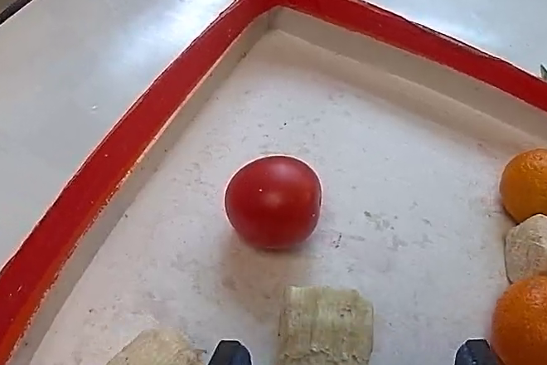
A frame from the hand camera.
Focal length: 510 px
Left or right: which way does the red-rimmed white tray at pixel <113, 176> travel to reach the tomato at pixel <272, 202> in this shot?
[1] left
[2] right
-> 2
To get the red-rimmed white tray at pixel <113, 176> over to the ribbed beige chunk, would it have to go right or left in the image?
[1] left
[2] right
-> 2
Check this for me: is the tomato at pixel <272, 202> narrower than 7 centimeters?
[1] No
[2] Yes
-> 2
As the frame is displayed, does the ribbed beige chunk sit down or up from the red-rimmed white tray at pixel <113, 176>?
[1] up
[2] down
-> 2
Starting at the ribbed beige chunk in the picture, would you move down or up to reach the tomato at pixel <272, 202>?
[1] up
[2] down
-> 1
